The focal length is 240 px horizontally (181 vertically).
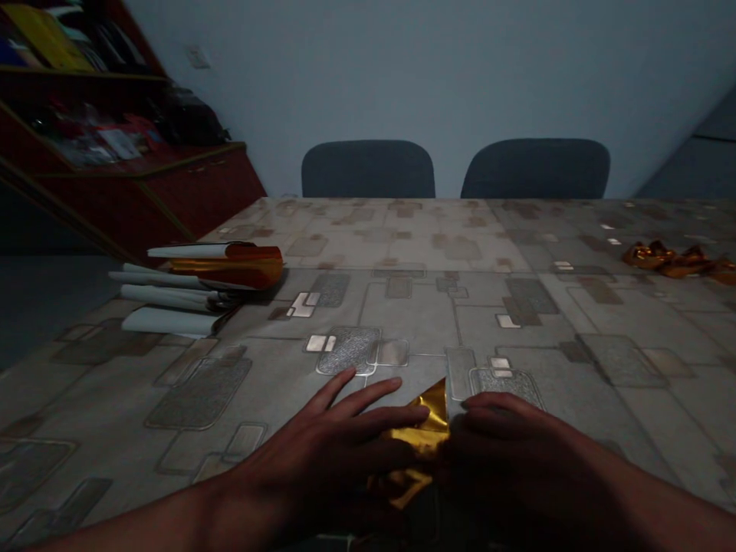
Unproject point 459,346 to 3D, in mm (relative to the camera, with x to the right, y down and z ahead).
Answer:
(109, 110, 276)

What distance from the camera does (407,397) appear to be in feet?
0.774

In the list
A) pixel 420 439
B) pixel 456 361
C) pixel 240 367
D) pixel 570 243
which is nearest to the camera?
pixel 420 439

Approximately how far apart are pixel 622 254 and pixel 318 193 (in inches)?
30.11

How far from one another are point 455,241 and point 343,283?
0.249m

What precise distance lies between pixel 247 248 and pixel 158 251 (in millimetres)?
138

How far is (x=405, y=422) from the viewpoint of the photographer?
0.669 ft

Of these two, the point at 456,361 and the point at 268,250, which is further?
the point at 268,250

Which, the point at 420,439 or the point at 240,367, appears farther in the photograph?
the point at 240,367

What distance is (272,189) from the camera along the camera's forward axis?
1.811 m

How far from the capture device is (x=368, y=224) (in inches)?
21.69

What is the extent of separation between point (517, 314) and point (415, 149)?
681mm

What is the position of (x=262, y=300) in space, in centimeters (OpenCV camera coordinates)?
(-15.2, 4.7, 37.8)

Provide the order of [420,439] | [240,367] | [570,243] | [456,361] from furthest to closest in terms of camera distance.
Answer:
1. [570,243]
2. [240,367]
3. [456,361]
4. [420,439]

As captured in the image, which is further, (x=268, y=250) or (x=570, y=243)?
(x=570, y=243)

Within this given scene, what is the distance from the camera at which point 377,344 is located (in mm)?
292

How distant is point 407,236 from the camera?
1.619ft

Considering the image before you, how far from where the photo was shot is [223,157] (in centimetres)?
135.9

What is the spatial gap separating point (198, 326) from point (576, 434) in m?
0.403

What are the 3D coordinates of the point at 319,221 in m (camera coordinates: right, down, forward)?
(-0.112, -0.173, 0.589)

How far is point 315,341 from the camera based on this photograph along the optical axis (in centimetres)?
30.6

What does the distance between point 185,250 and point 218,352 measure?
20.4 centimetres

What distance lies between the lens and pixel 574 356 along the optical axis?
0.249 meters
